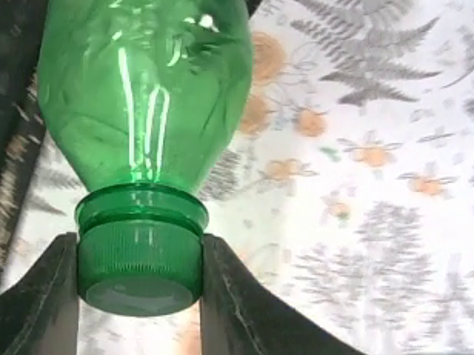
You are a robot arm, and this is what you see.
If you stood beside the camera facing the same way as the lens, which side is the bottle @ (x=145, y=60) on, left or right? Left.
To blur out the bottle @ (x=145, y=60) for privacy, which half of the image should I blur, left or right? Left.
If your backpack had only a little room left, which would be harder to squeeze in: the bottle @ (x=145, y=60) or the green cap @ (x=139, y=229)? The bottle.
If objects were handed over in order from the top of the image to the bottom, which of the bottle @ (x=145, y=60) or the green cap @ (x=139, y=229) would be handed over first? The bottle.
